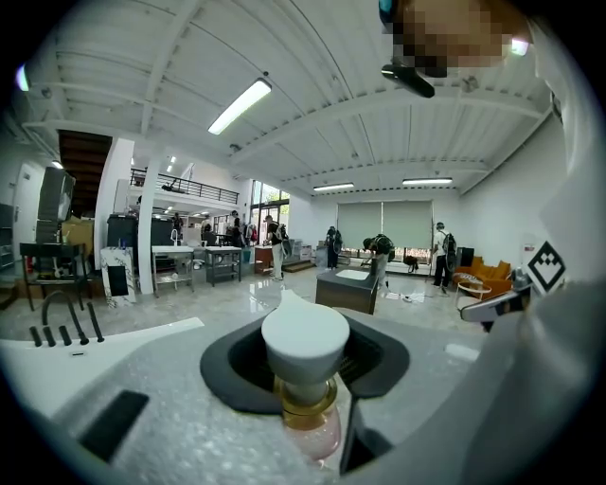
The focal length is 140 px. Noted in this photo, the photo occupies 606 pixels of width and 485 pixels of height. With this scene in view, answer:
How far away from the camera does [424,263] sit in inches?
157.65

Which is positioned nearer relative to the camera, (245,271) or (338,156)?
(338,156)

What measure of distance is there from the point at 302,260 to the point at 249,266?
7.712 ft

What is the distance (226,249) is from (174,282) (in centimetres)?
127.1

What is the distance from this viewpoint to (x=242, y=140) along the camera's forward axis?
2335 mm

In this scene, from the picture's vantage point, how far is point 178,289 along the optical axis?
2113 mm

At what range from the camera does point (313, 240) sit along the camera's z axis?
5.888 meters

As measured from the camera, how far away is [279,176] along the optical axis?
4.170m

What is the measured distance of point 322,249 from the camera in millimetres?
5251

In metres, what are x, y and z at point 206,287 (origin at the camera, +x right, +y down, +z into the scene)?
(-1.973, 0.968, 2.478)

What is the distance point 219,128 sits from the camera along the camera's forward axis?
1.521m

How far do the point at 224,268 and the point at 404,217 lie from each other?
573.2 centimetres

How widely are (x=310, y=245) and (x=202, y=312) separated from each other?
15.376ft

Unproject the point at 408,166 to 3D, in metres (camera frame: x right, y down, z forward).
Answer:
(2.341, -1.660, 2.596)

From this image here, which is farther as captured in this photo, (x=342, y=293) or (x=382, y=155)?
(x=382, y=155)

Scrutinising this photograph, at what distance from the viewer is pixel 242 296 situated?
2.306m

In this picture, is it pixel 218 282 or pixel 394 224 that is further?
pixel 394 224
